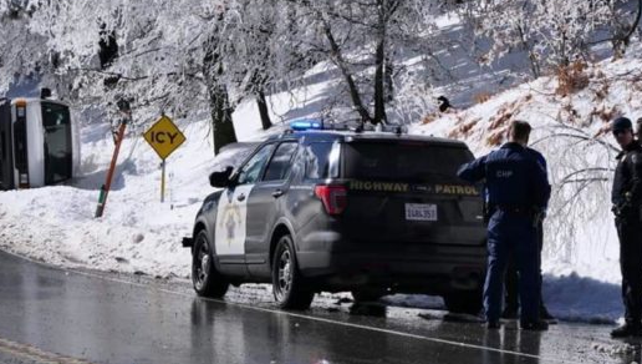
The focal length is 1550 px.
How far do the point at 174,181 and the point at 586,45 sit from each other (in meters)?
11.3

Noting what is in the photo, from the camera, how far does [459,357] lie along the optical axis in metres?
11.1

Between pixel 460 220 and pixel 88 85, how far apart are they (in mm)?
23286

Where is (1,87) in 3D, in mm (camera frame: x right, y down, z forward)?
(-11142, -3280, 54125)

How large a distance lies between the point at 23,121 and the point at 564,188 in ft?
81.7

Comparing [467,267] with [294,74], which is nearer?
[467,267]

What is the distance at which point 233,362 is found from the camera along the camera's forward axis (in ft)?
34.4

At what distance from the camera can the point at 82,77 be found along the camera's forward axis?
3657 cm

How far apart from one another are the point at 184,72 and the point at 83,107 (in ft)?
31.5

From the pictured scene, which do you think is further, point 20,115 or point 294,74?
point 20,115

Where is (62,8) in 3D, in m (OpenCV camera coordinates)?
(-5.11, -3.43, 30.68)

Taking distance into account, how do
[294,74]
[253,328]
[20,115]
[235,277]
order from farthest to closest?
1. [20,115]
2. [294,74]
3. [235,277]
4. [253,328]

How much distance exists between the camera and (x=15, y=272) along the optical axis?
766 inches

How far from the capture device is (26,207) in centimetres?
3027

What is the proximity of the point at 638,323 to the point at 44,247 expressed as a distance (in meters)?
13.0

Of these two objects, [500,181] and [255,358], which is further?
[500,181]

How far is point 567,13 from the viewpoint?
24.2 metres

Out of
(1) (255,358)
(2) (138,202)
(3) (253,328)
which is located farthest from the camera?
(2) (138,202)

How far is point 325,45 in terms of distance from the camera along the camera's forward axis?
2578cm

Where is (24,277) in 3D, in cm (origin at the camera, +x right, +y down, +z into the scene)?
(-358, 115, 1872)

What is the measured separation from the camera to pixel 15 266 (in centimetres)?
2059

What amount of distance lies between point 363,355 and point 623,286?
3.48 metres

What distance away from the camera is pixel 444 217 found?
47.6 ft
